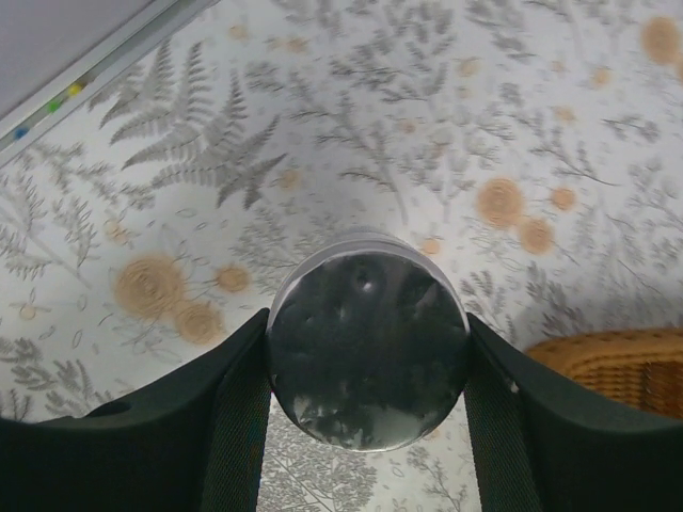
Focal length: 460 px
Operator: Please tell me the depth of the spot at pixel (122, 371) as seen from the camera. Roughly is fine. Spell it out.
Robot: Three hundred twenty-six millimetres
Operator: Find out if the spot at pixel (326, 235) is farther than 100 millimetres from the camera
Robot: Yes
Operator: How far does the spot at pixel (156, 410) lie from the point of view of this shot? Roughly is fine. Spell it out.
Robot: Seventy-three millimetres
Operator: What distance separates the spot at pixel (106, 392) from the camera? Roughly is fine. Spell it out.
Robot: Three hundred twenty-five millimetres
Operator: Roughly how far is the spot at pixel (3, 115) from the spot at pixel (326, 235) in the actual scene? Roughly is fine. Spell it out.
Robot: Two hundred fifty-six millimetres
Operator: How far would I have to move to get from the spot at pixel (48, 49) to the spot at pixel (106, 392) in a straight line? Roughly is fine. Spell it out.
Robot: Two hundred thirty-nine millimetres
